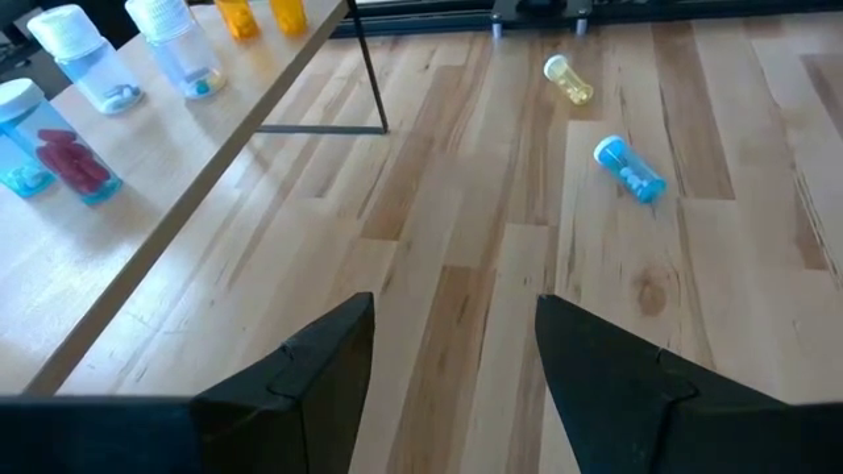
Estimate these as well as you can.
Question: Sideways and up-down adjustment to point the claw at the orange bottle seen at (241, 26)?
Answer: Jog 15.8 cm left and 10.1 cm up.

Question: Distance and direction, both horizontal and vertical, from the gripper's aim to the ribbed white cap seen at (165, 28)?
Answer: 17.8 cm left and 9.1 cm up in the end effector's frame.

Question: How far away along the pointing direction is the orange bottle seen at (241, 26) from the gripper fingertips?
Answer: Still 28.0 cm.

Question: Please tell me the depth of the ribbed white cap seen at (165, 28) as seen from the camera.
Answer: That's 27.2 cm.

